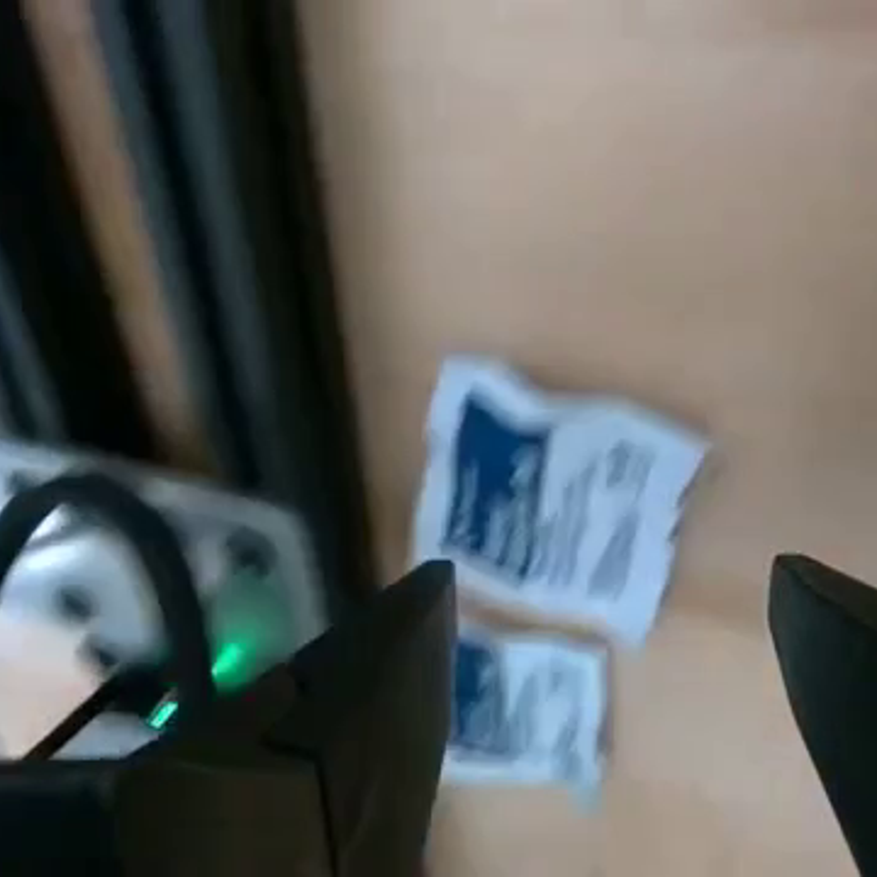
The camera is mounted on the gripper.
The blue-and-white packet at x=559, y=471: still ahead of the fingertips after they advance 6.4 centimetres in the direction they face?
No
